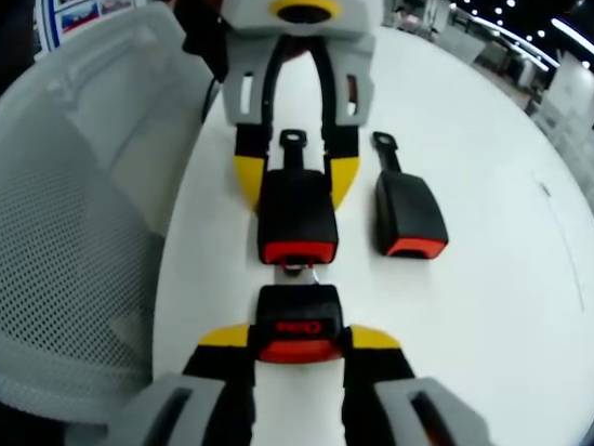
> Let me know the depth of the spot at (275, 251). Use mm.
141 millimetres
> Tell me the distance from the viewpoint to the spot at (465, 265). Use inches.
6.4 inches
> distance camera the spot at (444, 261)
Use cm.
16.4 centimetres
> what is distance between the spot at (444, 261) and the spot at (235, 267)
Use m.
0.169 metres
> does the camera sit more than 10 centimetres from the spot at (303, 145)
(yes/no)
yes
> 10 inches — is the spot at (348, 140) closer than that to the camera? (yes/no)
yes
